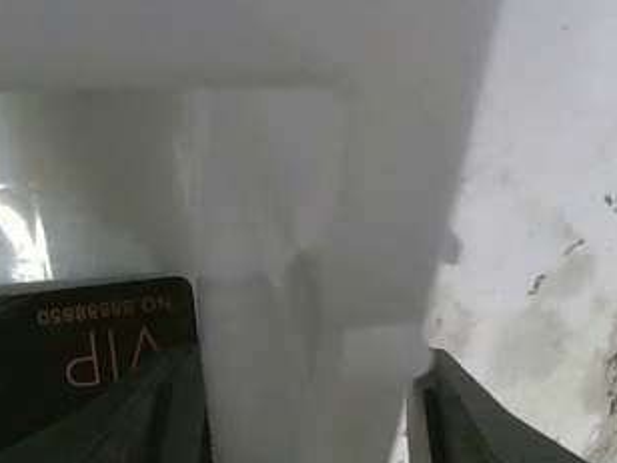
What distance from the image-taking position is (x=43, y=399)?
5.83 inches

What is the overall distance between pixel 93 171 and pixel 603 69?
0.324 feet

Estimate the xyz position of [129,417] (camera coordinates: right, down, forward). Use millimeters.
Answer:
(-24, 25, 104)

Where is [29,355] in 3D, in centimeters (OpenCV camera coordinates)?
(-5.2, 2.3, 14.8)

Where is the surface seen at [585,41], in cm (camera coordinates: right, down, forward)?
(5.3, -3.6, 14.8)

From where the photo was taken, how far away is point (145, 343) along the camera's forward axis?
15.3 centimetres

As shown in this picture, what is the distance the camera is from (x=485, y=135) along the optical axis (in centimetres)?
15.6

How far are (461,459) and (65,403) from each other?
0.086 m

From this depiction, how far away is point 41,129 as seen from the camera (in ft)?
0.440

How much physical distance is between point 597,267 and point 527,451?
0.352 feet

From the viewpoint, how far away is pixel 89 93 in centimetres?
13.2

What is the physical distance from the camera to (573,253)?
182mm

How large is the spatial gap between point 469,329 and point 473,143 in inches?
2.11

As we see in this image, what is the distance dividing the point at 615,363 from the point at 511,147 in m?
0.087

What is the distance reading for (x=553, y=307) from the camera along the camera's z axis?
0.629ft

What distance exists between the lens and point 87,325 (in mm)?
150

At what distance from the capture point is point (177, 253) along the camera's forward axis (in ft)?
0.510
